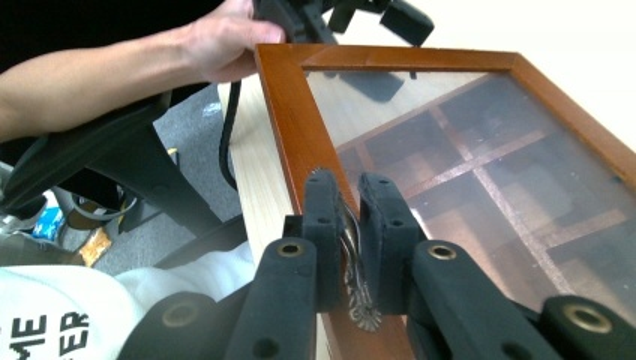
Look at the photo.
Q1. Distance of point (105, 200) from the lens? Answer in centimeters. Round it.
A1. 137 cm

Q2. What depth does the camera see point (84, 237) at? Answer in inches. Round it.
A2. 63 in

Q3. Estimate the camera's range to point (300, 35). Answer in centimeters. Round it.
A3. 22 cm

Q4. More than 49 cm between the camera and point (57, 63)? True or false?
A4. False

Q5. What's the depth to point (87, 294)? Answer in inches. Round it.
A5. 14 in

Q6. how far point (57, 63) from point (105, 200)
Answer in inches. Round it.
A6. 48 in

